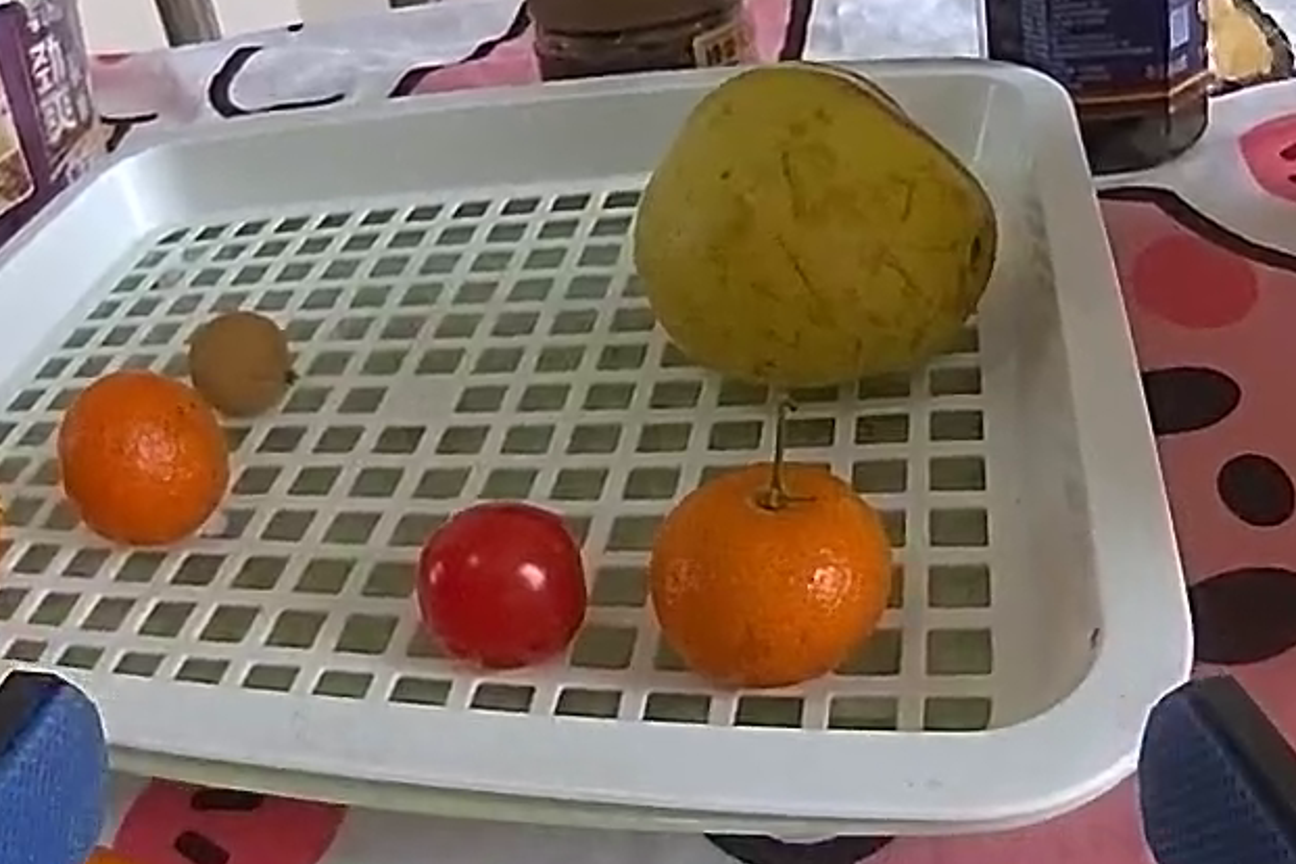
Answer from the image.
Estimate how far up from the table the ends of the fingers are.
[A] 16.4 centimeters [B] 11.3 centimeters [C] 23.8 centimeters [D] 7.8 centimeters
D
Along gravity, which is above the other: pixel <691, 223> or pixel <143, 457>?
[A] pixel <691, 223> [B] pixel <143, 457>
A
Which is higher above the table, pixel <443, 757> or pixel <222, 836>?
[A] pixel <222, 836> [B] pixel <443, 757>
B
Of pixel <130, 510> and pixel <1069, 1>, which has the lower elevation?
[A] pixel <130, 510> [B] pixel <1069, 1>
A
